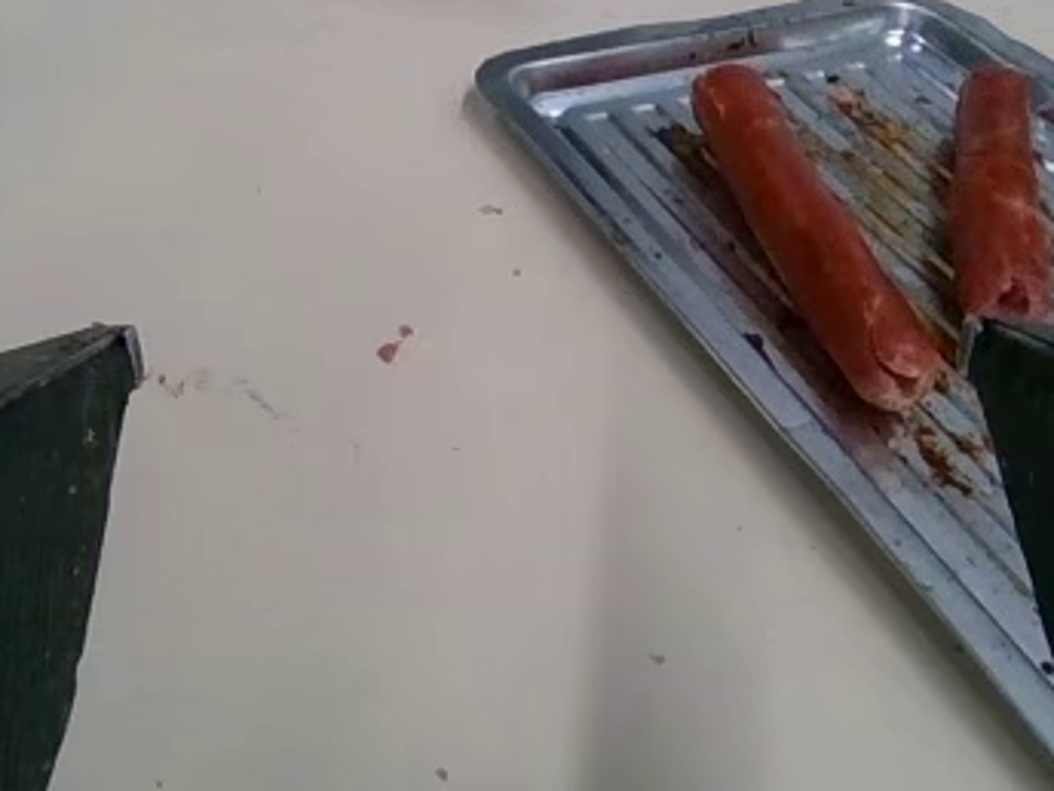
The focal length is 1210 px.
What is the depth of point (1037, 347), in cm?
9.3
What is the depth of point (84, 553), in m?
0.092
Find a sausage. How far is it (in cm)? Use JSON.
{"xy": [865, 323], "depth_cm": 20.2}
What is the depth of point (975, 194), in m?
0.233
